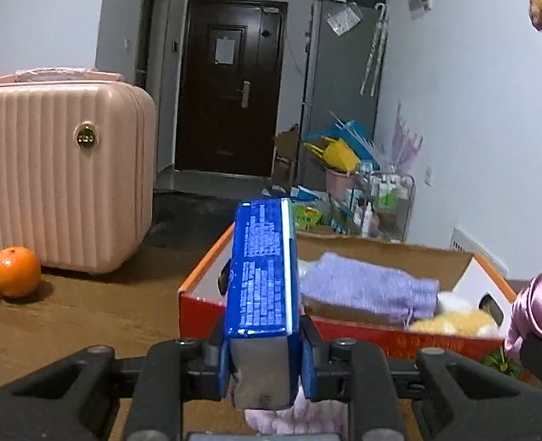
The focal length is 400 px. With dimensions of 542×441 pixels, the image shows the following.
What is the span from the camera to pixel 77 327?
1.222 feet

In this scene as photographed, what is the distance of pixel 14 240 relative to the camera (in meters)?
0.449

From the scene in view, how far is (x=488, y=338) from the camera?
0.969 feet

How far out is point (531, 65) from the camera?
985 mm

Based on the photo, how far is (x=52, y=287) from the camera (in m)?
0.441

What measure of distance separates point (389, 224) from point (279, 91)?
300.2cm

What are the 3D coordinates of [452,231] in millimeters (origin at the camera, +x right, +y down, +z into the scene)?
(737, 42, 1530)

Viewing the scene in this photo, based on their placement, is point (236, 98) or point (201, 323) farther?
point (236, 98)

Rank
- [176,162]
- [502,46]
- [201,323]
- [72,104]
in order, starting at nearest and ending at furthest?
1. [201,323]
2. [72,104]
3. [502,46]
4. [176,162]

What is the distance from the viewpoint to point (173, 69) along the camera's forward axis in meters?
4.355

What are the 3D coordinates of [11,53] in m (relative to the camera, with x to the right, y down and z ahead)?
(-1.904, -1.237, 2.339)

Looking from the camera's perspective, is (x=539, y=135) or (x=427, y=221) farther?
(x=427, y=221)

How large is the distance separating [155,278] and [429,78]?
6.131ft

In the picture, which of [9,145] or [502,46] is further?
[502,46]

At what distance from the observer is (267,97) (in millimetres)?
4660

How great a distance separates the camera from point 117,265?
47.9 centimetres

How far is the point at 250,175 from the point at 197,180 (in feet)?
2.286

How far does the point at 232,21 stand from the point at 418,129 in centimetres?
326.4

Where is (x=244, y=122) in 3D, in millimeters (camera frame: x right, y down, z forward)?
(-319, -1170, 4756)

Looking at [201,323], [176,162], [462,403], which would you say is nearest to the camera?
[462,403]

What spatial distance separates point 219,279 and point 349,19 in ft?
9.452

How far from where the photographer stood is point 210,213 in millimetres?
1293

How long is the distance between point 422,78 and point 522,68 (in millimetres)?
991
